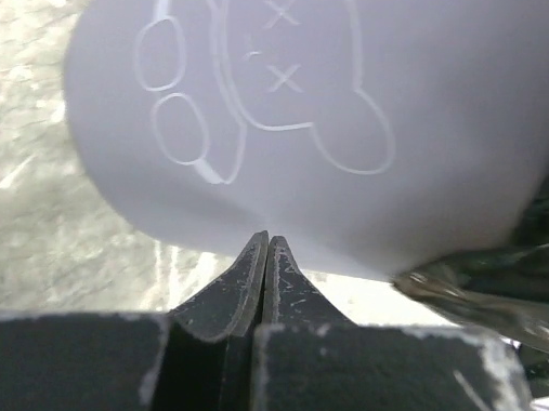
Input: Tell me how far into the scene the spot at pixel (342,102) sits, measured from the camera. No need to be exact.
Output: From the lens, the spot at pixel (342,102) is about 0.12 m away.
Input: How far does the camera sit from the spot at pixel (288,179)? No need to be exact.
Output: The camera is separated from the spot at pixel (288,179) by 0.14 m.
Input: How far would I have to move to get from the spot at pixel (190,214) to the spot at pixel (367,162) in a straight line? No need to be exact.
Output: As the crow flies, the spot at pixel (190,214) to the spot at pixel (367,162) is 0.10 m.
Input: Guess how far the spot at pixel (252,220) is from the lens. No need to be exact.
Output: The spot at pixel (252,220) lies at roughly 0.17 m from the camera.
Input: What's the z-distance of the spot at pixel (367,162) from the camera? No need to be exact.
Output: Measured from the camera, the spot at pixel (367,162) is 0.12 m away.
